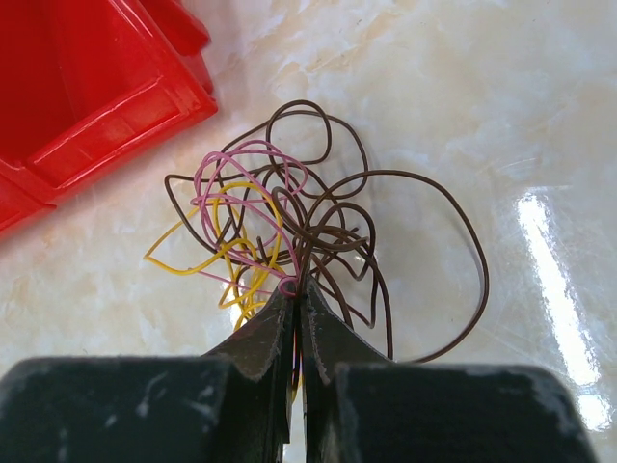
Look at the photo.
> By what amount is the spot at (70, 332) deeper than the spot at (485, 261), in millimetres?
85 mm.
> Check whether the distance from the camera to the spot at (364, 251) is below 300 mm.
Yep.
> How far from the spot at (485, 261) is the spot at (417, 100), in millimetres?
80 mm.
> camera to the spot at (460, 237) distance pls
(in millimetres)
170 mm.
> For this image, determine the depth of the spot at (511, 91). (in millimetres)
163 mm.
